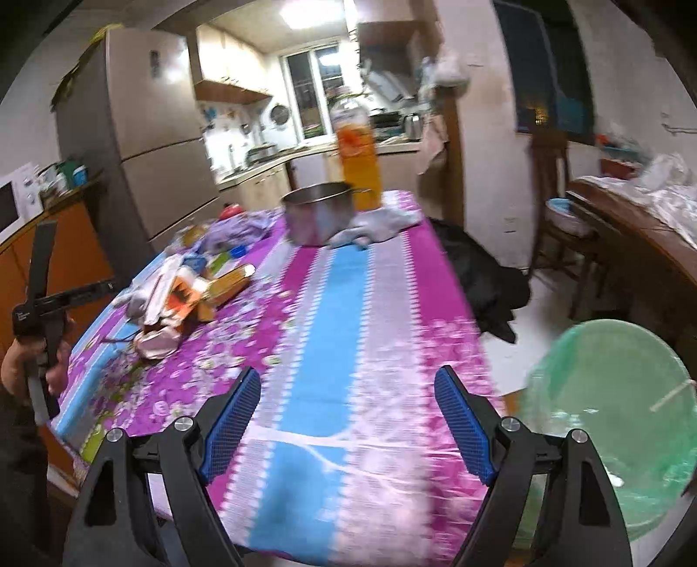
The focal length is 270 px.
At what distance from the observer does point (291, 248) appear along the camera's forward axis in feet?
1.61

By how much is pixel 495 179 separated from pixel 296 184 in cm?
237.7

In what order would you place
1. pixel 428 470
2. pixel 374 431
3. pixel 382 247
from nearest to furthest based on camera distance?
pixel 428 470 < pixel 374 431 < pixel 382 247

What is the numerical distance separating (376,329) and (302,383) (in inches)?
3.80

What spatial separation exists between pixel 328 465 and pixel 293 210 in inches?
15.77

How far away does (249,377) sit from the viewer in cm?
10.1

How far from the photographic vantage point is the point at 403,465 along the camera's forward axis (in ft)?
0.53

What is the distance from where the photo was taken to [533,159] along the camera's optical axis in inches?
44.22

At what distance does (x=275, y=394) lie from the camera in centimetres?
23.1

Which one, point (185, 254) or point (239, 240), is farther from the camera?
point (185, 254)

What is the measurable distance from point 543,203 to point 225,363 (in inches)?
63.45

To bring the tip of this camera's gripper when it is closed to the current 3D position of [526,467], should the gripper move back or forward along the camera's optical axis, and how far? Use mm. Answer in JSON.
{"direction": "back", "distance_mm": 80}

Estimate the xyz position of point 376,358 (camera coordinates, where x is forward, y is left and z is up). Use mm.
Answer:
(250, -26, -57)

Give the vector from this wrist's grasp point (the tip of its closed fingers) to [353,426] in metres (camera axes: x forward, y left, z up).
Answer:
(0.066, -0.002, -0.065)

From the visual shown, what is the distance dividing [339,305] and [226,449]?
259 mm

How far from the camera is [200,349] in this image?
0.30m

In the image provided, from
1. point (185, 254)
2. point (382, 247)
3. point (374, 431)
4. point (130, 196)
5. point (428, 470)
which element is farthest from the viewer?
point (130, 196)

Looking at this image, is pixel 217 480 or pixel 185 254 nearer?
pixel 217 480

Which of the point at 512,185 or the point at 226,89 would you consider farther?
the point at 226,89

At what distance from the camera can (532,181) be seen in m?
1.20

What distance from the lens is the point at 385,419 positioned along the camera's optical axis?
0.20 metres

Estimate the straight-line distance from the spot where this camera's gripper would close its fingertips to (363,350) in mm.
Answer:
134

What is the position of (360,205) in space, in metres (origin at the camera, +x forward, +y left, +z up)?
(0.595, -0.028, 0.215)

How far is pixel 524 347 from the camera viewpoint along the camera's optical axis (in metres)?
1.05

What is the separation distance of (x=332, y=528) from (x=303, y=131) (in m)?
3.83

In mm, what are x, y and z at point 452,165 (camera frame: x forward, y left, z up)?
(1247, -563, 722)

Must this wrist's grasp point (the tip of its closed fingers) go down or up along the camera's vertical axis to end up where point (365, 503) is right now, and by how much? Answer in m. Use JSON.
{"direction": "down", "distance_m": 0.103}
